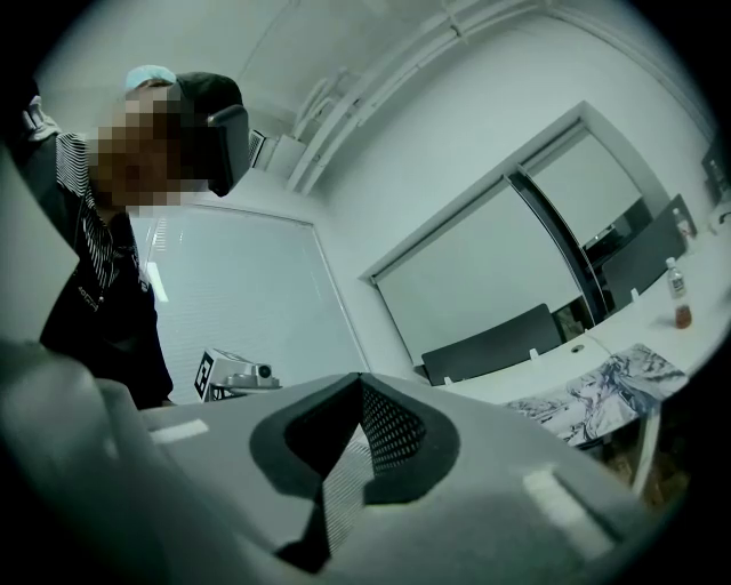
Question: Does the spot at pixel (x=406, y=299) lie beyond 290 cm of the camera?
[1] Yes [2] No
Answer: 2

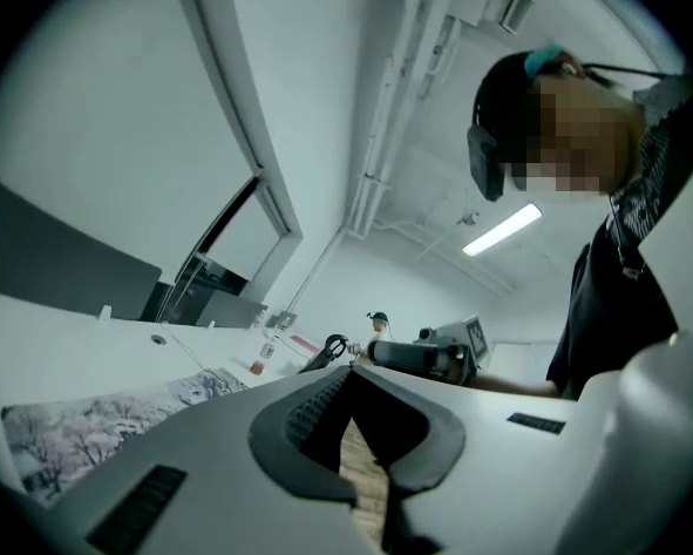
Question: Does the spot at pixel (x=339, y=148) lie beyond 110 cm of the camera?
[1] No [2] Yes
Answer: 2

